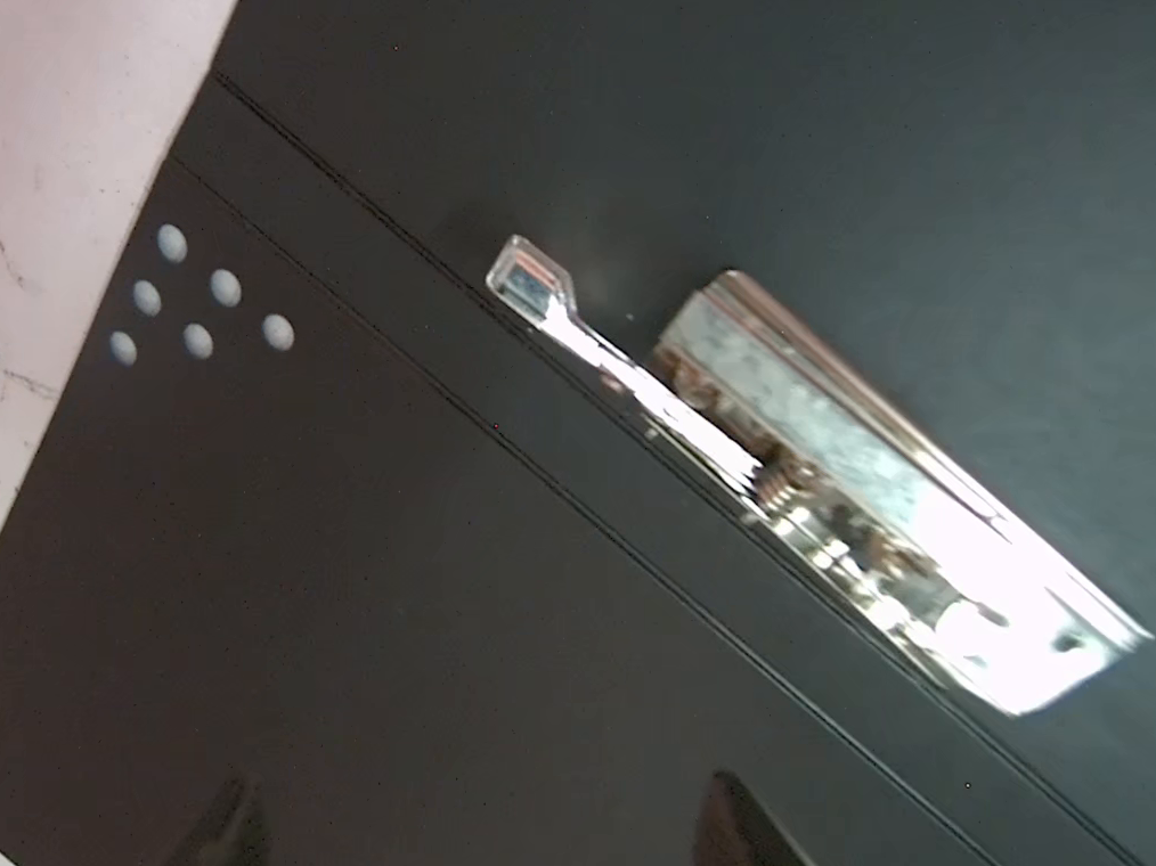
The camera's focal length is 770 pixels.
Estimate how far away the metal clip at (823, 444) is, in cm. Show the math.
Actual size ≈ 3.2 cm
Edge pixels: (756, 520), (873, 389)
Apparent size = sqrt((873 - 756)^2 + (520 - 389)^2) = 176 px
Depth = focal length * actual size / apparent size = 770 * 3.2 / 176 = 14.0 cm
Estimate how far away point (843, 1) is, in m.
0.123
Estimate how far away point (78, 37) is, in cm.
16.3
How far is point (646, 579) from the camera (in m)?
0.165
